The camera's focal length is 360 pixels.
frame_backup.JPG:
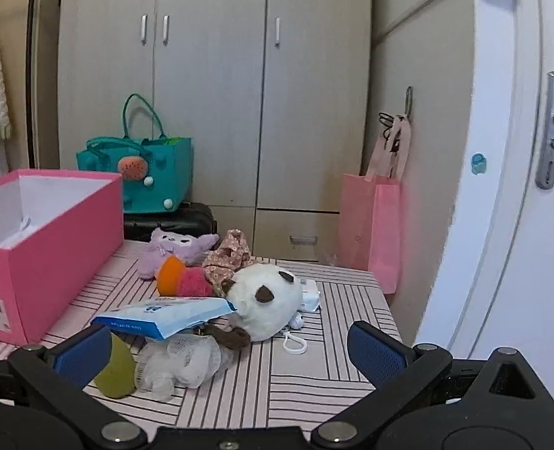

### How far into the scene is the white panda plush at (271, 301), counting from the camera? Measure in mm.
Somewhere near 345 mm.

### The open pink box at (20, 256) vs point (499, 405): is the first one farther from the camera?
yep

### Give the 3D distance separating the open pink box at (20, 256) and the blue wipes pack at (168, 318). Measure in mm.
Looks like 146 mm.

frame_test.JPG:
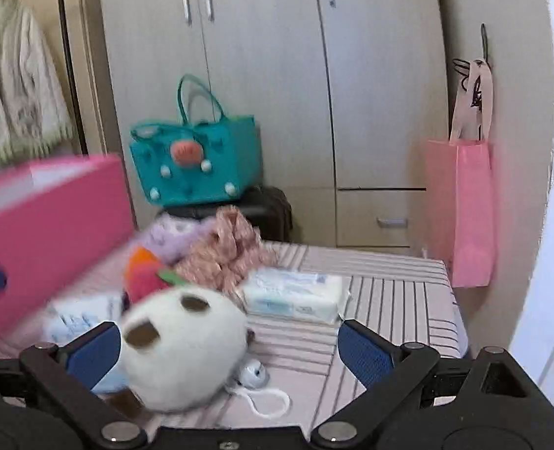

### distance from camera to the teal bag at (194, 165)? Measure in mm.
I'd say 914 mm.

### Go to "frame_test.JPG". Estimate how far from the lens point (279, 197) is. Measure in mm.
Its depth is about 1020 mm.

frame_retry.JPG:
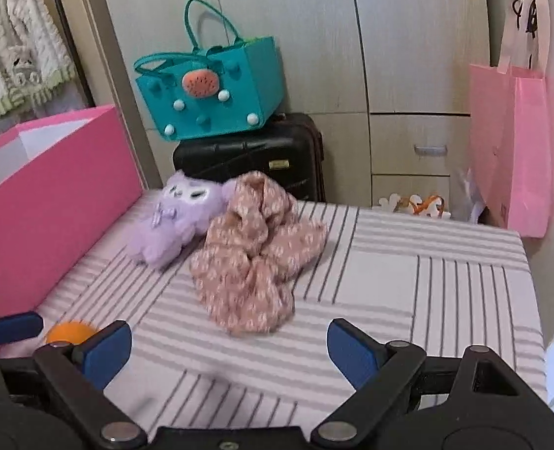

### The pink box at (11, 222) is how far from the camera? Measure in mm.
Maybe 234 mm.

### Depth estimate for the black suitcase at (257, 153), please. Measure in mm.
It's 842 mm away.

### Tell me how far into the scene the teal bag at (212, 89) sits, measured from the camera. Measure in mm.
Close to 781 mm.

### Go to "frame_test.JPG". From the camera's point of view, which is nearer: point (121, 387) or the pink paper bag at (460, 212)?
Point (121, 387).

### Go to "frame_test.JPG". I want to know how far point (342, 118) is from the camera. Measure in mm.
Its depth is about 1003 mm.

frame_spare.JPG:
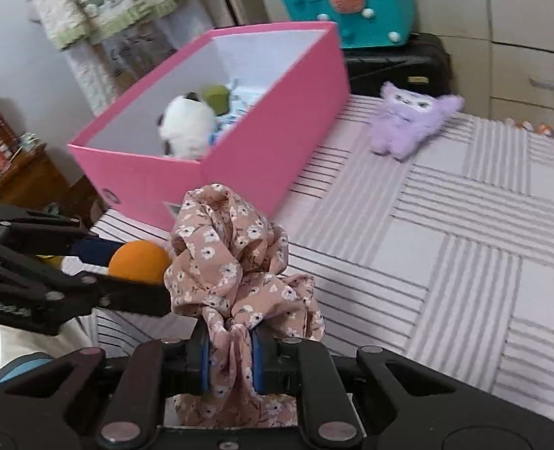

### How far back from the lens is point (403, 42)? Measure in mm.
802 mm, roughly.

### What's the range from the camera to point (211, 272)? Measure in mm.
The camera is 127 mm from point (211, 272).

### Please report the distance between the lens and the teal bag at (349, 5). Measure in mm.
About 756 mm from the camera.

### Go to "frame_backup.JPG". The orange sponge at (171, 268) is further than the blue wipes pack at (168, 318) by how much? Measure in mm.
It's 121 mm farther away.

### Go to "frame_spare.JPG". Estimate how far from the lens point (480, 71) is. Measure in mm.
Somewhere near 910 mm.

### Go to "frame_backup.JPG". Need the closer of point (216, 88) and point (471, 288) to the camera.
Point (471, 288) is nearer the lens.

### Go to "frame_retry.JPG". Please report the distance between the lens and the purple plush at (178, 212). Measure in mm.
Close to 297 mm.

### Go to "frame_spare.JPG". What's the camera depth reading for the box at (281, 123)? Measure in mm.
332 mm.

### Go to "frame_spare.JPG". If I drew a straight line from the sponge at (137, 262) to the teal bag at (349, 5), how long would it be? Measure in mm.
Around 825 mm.

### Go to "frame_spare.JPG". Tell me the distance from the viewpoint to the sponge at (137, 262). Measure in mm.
The camera is 199 mm from the sponge at (137, 262).

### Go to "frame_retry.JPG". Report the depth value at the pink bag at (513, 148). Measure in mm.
478 mm, roughly.

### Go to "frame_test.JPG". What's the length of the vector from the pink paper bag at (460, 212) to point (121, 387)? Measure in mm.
About 583 mm, straight-line.

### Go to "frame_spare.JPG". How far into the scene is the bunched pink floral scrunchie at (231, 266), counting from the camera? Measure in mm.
Somewhere near 128 mm.

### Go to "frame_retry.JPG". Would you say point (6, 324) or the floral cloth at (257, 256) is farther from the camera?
The floral cloth at (257, 256), I'd say.

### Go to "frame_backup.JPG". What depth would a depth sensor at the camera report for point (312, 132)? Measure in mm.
Depth: 1180 mm.

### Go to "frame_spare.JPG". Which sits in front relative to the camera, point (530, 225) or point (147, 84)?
Point (530, 225) is nearer.

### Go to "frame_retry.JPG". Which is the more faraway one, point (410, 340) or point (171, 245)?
Point (171, 245) sits farther back.

